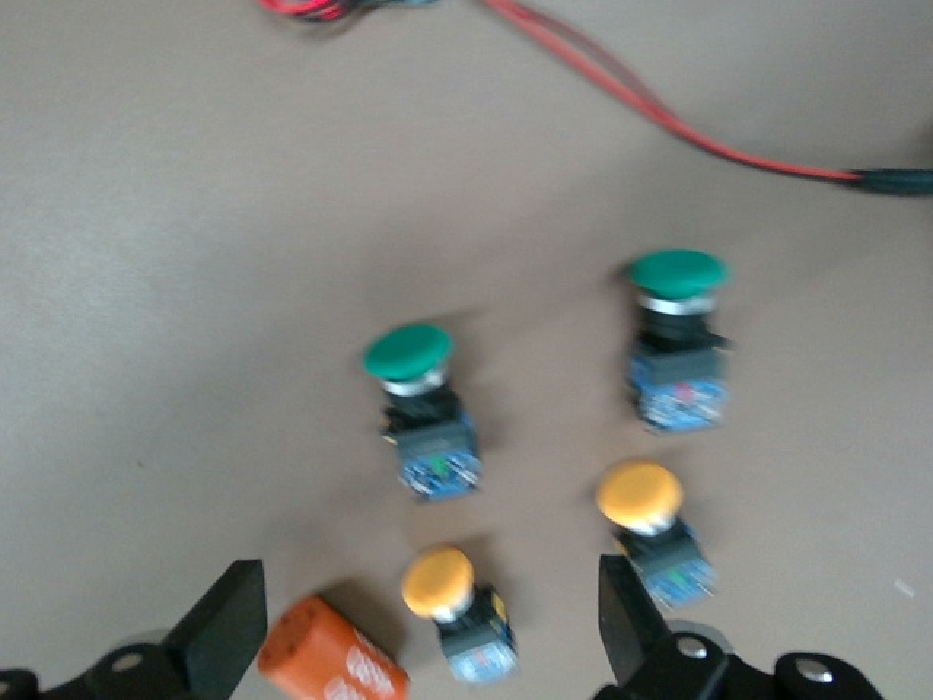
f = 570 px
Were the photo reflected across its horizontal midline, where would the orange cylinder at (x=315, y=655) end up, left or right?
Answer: left
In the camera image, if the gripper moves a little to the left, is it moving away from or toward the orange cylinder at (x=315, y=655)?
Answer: toward
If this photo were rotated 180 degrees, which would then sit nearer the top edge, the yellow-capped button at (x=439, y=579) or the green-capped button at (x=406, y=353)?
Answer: the yellow-capped button
